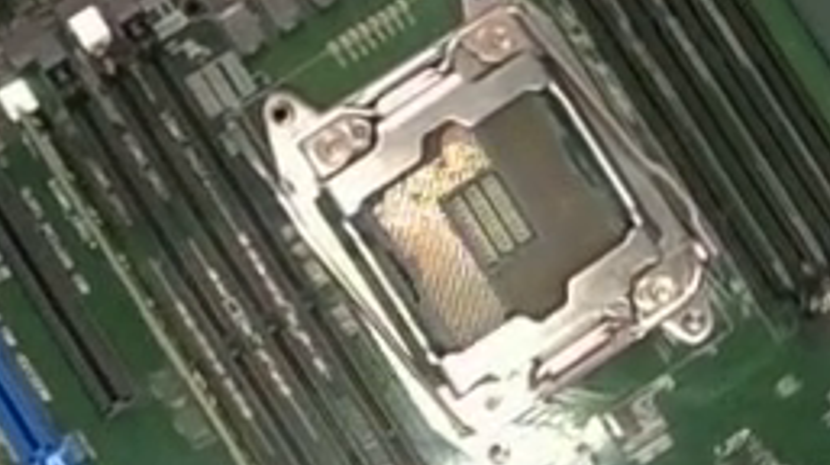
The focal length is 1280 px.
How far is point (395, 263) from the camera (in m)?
0.299
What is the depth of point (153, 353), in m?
0.296
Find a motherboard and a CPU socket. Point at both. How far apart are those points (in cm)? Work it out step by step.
Motherboard: at (318, 117), depth ≈ 29.9 cm
CPU socket: at (476, 195), depth ≈ 30.2 cm
Difference in the image plane ≈ 4.2 cm
Depth difference = 30.2 - 29.9 = 0.3 cm
Distance = sqrt(difference in the image plane^2 + depth difference^2) = sqrt(4.2^2 + 0.3^2) = 4.2 cm
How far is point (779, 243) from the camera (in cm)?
30.1
